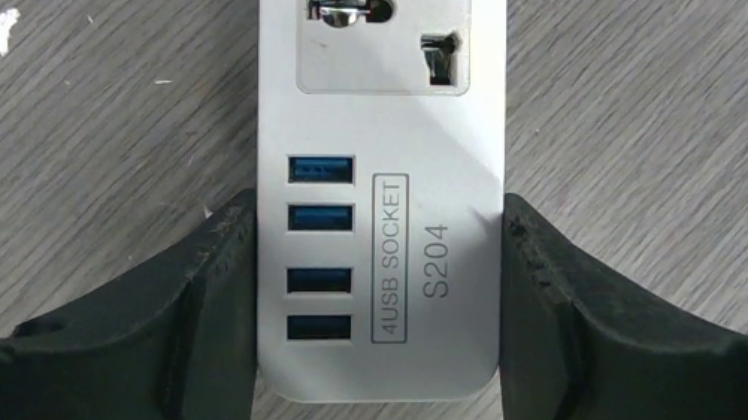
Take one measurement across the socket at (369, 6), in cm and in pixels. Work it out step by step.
Real span: about 3.3 cm
Endpoints: (297, 6), (469, 6)
Span in pixels = 469 - 297 = 172 px
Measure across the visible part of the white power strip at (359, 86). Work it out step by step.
Real span: about 4.7 cm
Endpoints: (258, 85), (503, 88)
Span in pixels = sqrt((503 - 258)^2 + (88 - 85)^2) = 245 px
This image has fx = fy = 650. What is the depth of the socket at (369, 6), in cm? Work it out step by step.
Distance from the camera = focal length * real span / span in pixels = 650 * 3.3 / 172 = 12.5 cm
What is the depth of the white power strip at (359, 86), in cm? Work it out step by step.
Distance from the camera = focal length * real span / span in pixels = 650 * 4.7 / 245 = 12.5 cm
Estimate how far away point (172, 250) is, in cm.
10.7
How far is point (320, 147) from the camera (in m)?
0.12
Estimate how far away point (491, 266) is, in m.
0.13
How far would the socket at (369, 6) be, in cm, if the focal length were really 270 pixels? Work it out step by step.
Distance from the camera = focal length * real span / span in pixels = 270 * 3.3 / 172 = 5.2 cm
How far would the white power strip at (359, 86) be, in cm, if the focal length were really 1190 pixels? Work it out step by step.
Distance from the camera = focal length * real span / span in pixels = 1190 * 4.7 / 245 = 22.8 cm
